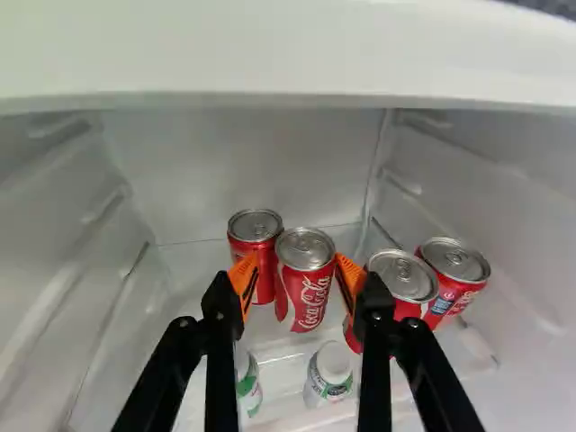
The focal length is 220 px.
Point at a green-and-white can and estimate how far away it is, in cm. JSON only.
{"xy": [328, 382], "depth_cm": 23.6}
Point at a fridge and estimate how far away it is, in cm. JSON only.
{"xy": [399, 123], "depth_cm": 31.2}
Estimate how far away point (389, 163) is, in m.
0.342
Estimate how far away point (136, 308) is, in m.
0.280
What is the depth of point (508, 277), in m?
0.194
